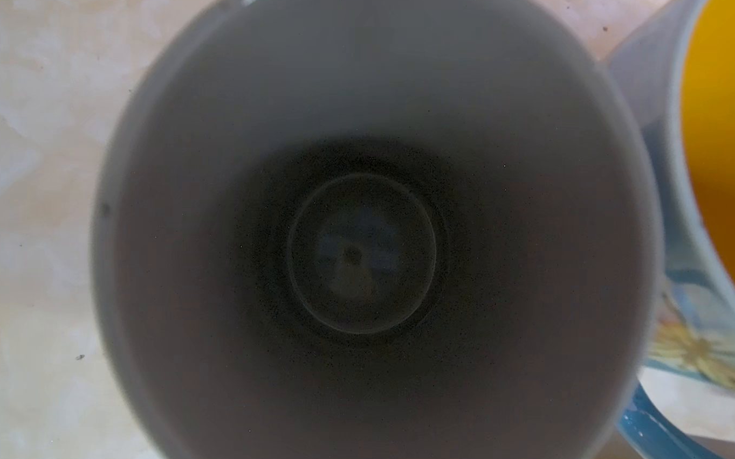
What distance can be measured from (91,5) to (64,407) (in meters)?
0.166

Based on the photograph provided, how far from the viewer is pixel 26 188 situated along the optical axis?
0.522ft

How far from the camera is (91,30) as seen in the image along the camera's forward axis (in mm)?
170

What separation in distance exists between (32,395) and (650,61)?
224mm

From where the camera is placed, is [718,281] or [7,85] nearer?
[718,281]

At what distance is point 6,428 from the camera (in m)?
0.147

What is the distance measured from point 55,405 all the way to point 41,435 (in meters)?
0.011

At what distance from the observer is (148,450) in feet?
0.490

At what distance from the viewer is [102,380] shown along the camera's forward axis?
0.497ft

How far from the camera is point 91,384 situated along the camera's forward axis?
0.151 m

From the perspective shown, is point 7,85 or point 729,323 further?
point 7,85

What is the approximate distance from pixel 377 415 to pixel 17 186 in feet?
0.586

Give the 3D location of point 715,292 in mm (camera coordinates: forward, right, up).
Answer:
(55, 55, -9)

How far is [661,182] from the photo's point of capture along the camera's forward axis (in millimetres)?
59

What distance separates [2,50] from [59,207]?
73mm

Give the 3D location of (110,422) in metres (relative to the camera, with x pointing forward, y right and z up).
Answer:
(0.150, -0.104, -0.073)

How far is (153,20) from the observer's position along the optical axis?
173 mm

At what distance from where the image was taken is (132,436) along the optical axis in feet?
0.491

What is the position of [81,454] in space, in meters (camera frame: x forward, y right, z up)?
(0.147, -0.114, -0.084)

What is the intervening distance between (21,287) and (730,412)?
12.86 inches
